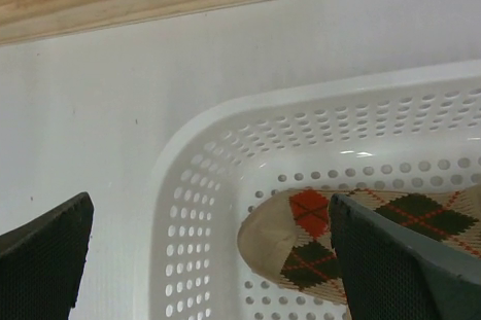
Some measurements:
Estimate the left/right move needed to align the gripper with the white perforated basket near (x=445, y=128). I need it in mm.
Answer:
right 151 mm
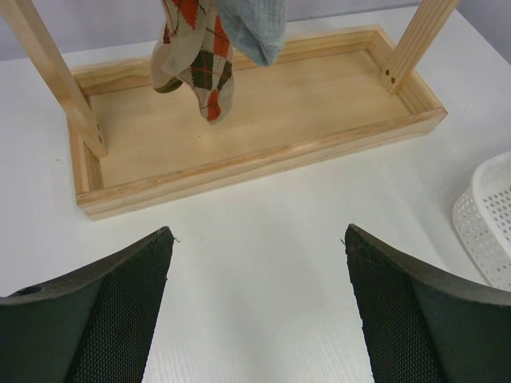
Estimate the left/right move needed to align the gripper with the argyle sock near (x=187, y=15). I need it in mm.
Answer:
left 50 mm
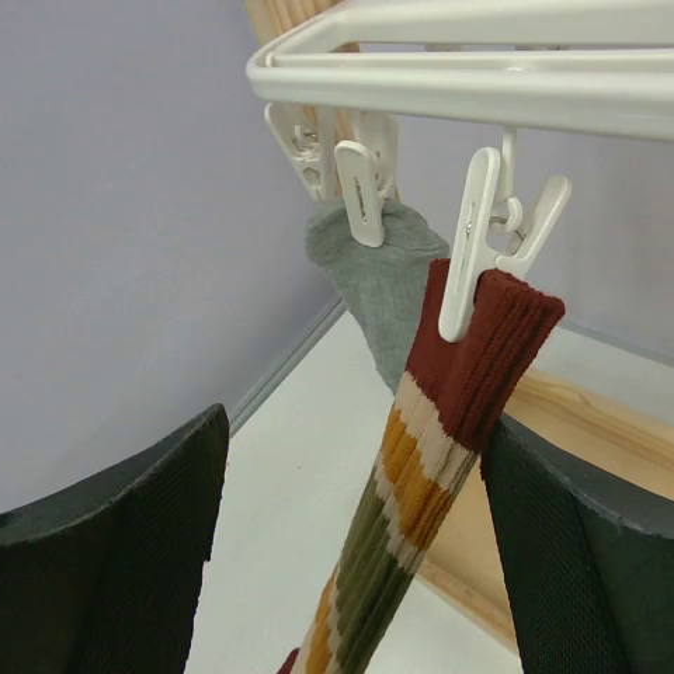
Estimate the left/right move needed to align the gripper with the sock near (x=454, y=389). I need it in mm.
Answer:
right 26 mm
